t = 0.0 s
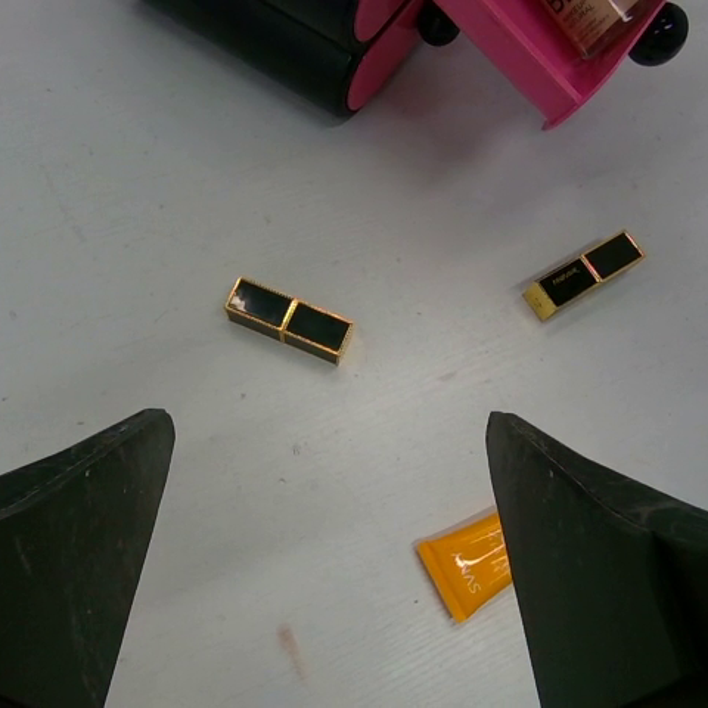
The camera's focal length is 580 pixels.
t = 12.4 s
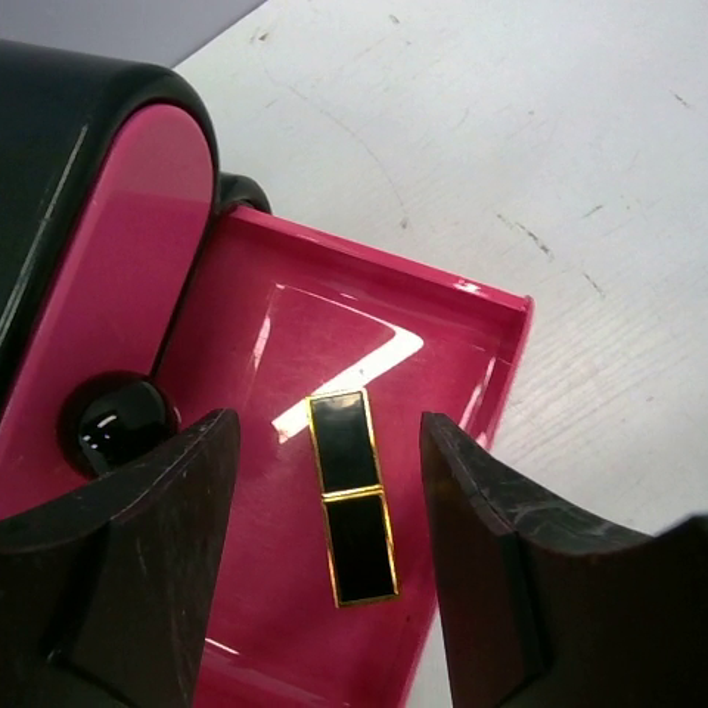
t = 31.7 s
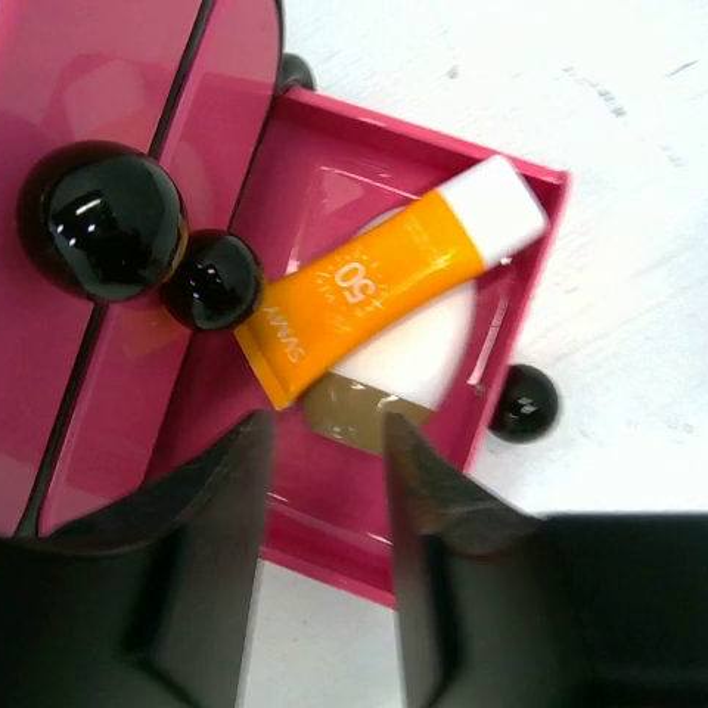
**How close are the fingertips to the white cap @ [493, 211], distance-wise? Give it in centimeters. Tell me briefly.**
Roughly 10.2cm.

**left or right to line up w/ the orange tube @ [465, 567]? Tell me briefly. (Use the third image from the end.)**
The answer is right.

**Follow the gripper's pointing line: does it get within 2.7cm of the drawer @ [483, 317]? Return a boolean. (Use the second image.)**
false

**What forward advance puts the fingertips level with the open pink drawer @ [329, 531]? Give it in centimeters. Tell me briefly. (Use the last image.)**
About 1.6cm, forward only.

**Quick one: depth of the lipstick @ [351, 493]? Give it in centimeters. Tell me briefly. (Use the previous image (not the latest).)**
It's about 20.2cm away.

